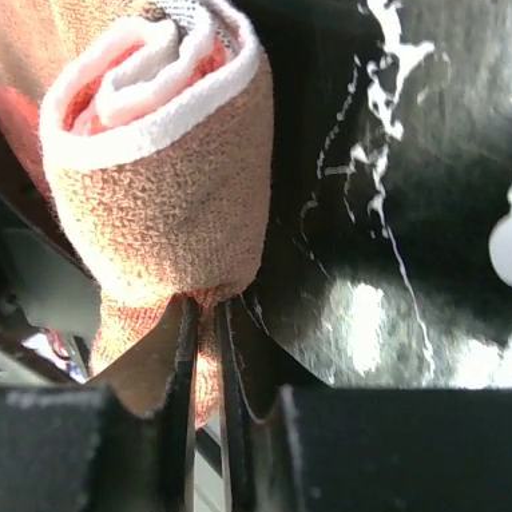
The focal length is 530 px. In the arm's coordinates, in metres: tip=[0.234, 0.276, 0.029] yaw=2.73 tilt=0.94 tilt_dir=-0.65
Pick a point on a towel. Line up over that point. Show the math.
Towel: pixel (120, 75)
Where the gripper would land: (260, 266)
Offset right in the picture ~ -0.007 m
Offset up in the picture ~ 0.067 m
Picture right, in the arm's axes = (cos(yaw), sin(yaw)) = (cos(2.73), sin(2.73)) = (-0.916, 0.400)
Picture up, in the arm's axes = (-sin(yaw), cos(yaw)) = (-0.400, -0.916)
Move = offset right * picture right + offset up * picture up = -0.007 * (-0.916, 0.400) + 0.067 * (-0.400, -0.916) = (-0.020, -0.064) m
Target = tip + move = (0.234, 0.276) + (-0.020, -0.064) = (0.214, 0.212) m
Distance to move = sqrt((-0.020)**2 + (-0.064)**2) = 0.067 m
Lined up before the move (within 0.02 m)? 0.067 >= 0.02, so no
